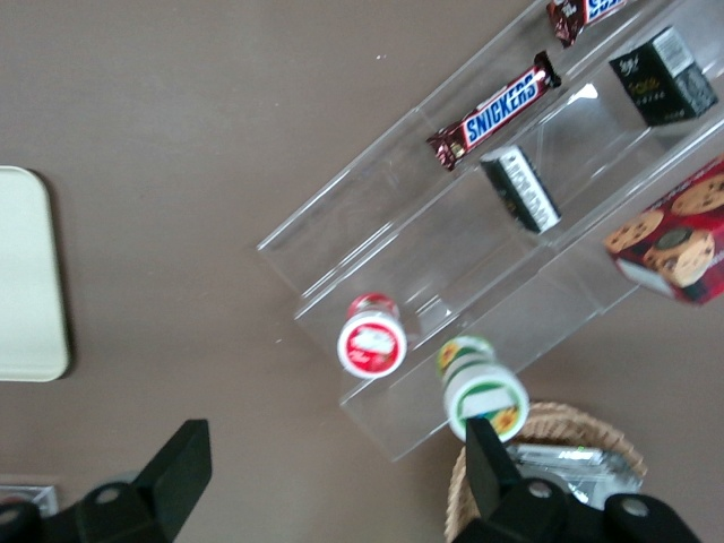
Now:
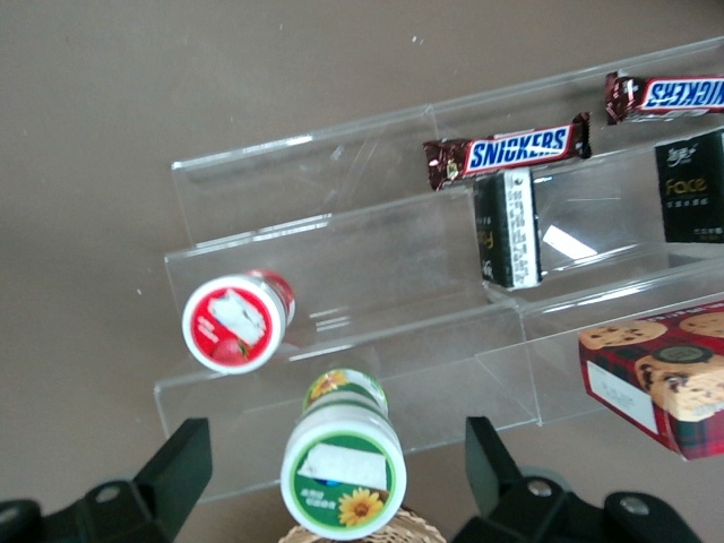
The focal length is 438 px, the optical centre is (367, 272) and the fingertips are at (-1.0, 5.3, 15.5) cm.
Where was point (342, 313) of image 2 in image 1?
[430, 296]
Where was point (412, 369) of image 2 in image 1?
[498, 316]
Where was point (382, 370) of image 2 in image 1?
[478, 324]
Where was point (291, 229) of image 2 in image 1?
[365, 254]
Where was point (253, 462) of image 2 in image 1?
[423, 418]
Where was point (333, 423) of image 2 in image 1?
[467, 383]
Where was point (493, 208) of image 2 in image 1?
[503, 184]
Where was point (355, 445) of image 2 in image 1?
[485, 388]
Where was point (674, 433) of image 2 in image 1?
[684, 294]
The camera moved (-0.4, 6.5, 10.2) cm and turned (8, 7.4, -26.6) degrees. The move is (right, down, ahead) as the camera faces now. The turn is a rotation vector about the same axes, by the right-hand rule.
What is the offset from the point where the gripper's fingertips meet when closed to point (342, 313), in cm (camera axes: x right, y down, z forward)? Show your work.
In image 1: (430, 296)
Lens distortion: small
Without the rotation = (430, 296) rotated by (-8, -7.4, 26.6) degrees = (344, 369)
Shift in y = 369 − 313 = 56 px
Pixels from centre = 369 − 272 = 97 px
Depth = (focal length × move down − pixels from centre × move ahead) / shift = (438 × 6.5 − 97 × 10.2) / 56 = (2847 − 989.4) / 56 = 1857.6 / 56 = 33.2 cm
Right of the camera = (x − centre x) × depth / focal length = (342 − 367) × 33.2 / 438 = -1.9 cm
Down from the camera = (y − centre y) × depth / focal length = (313 − 272) × 33.2 / 438 = 3.1 cm
From the fingertips = (right, down, depth) − fingertips = (-1.9, 3.1, 33.2) − (-1.0, 5.3, 15.5) = (-0.9, -2.2, 17.7) cm
Between the fingers? no
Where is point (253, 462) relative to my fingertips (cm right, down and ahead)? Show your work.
In image 1: (423, 418)
Lens distortion: small
Without the rotation = (423, 418) rotated by (-8, -7.4, 26.6) degrees = (280, 485)
Shift in x = 280 − 253 = 27 px
Pixels from centre = 280 − 367 = -87 px
Depth = (focal length × move right − pixels from centre × move ahead) / shift = (438 × (-0.4) − (-87) × 10.2) / 27 = (-175.2 − (-887.4)) / 27 = 712.2 / 27 = 26.4 cm
Right of the camera ≈ -6.9 cm
Down from the camera ≈ 11.6 cm
From the fingertips = (right, down, depth) − fingertips = (-6.9, 11.6, 26.4) − (-1.0, 5.3, 15.5) = (-5.9, 6.3, 10.9) cm
Between the fingers? no
